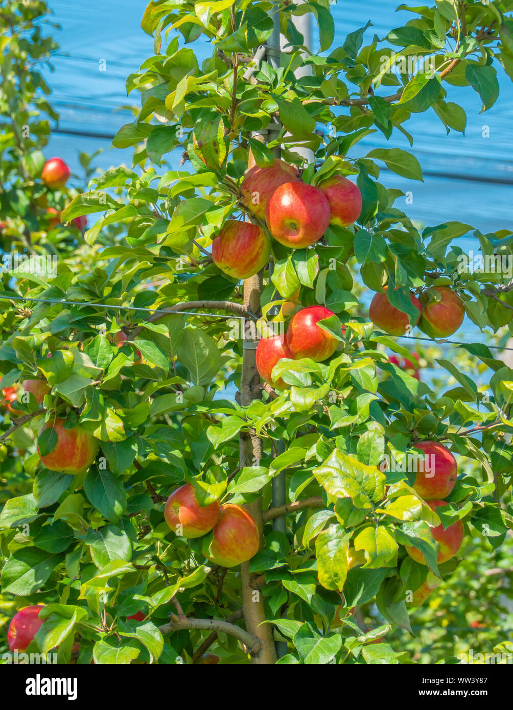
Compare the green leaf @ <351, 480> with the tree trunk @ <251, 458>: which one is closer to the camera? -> The green leaf.
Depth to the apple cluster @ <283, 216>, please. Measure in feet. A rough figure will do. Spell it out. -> Four feet.
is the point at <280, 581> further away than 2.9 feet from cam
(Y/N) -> Y.
